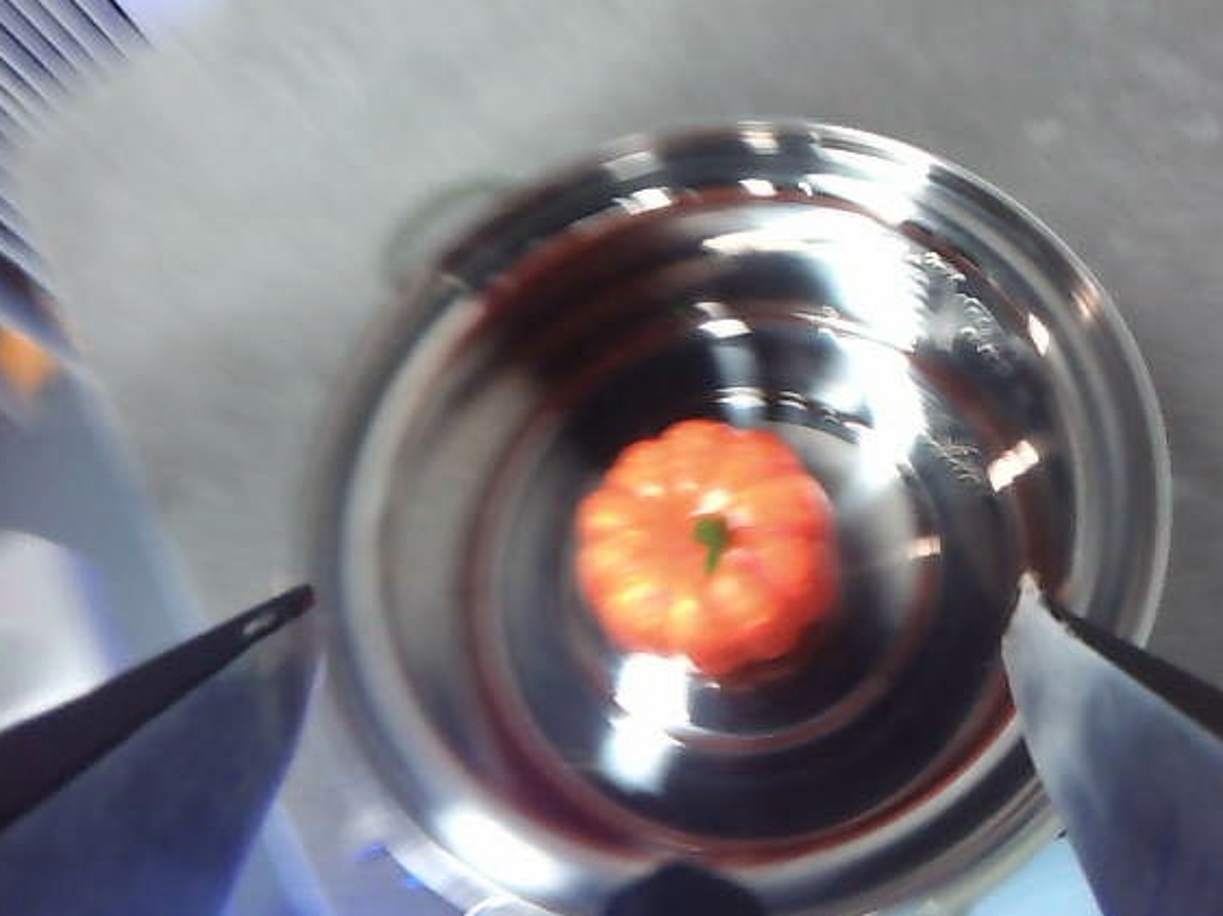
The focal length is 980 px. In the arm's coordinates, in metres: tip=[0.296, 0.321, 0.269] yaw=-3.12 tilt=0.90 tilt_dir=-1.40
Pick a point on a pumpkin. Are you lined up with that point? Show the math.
Pumpkin: pixel (710, 545)
Going straight down, the gripper lands at: (774, 824)
Gap right in the picture ≈ -0.011 m
Gap up in the picture ≈ 0.067 m
Picture right, in the arm's axes = (cos(yaw), sin(yaw)) = (cos(-3.12), sin(-3.12)) = (-1.000, -0.022)
Picture up, in the arm's axes = (-sin(yaw), cos(yaw)) = (0.022, -1.000)
Move = gap right × picture right + gap up × picture up = -0.011 × (-1.000, -0.022) + 0.067 × (0.022, -1.000) = (0.012, -0.067) m
New position = tip + move = (0.296, 0.321) + (0.012, -0.067) = (0.308, 0.254) m
Length of the move = √(0.012² + (-0.067)²) = 0.068 m
Lined up (within 0.02 m)? 0.068 ≥ 0.02, so no
